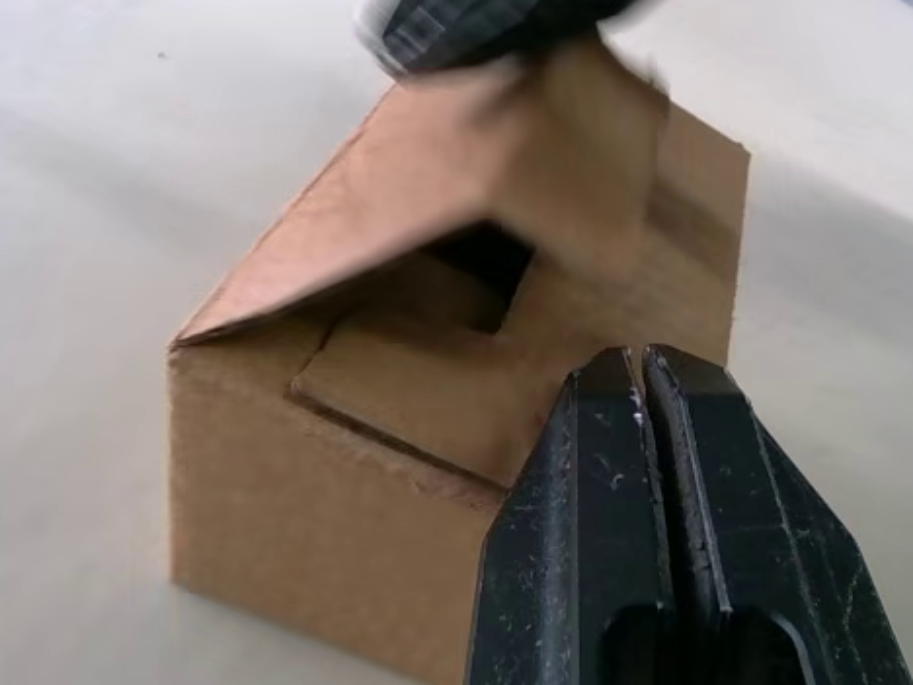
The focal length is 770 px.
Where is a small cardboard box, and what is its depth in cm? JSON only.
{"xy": [301, 404], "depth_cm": 9.1}
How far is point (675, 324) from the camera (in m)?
0.129
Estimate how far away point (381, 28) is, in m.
0.104
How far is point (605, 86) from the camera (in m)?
0.117
